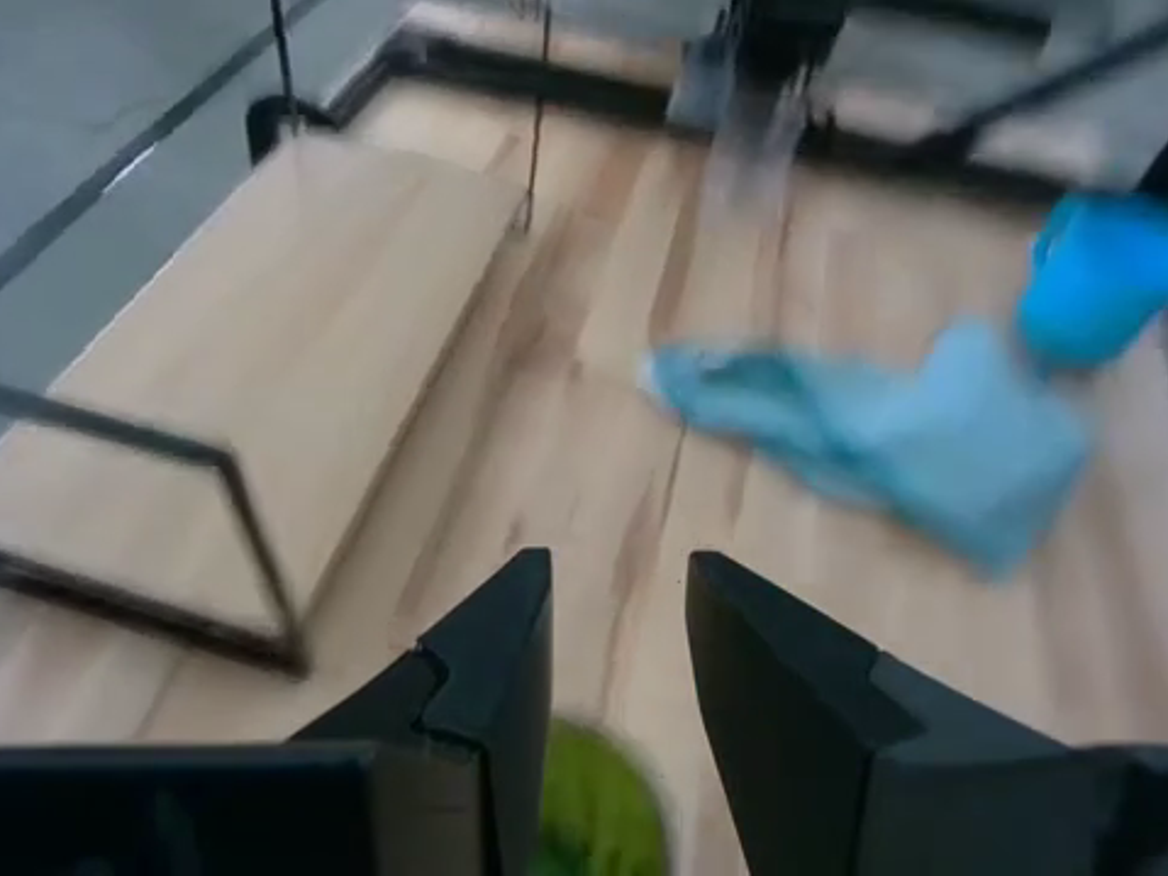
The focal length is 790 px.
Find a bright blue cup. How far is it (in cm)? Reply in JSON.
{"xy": [1115, 257], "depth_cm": 61.5}
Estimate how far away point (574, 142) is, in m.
0.783
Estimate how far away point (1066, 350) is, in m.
0.619
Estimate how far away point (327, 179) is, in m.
0.619
